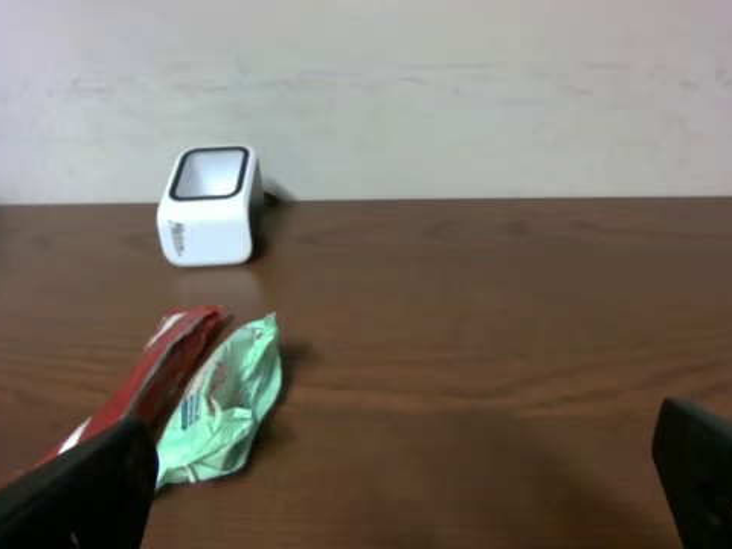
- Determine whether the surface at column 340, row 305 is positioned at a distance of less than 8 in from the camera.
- nope
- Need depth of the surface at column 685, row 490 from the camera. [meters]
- 0.084 m
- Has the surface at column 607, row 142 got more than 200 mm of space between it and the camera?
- yep
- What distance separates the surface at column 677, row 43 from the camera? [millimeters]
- 479 mm
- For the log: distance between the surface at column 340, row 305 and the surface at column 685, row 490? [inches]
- 13.8 in
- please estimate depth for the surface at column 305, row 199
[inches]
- 24.6 in
